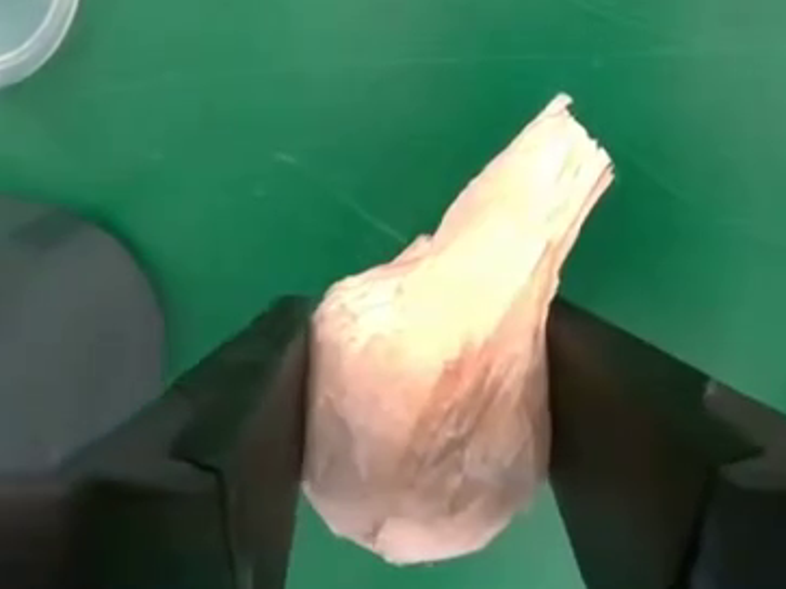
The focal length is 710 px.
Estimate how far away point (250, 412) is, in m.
0.07
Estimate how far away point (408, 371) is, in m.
0.09
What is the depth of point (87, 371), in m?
0.12
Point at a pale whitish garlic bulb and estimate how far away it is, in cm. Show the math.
Location: (427, 451)
Edge pixels: (391, 562), (478, 175)
Apparent span = sqrt((478 - 391)**2 + (562 - 175)**2) = 397 px
Physical span ~ 5.3 cm
Distance = focal length * physical span / apparent span = 710 * 5.3 / 397 = 9.5 cm
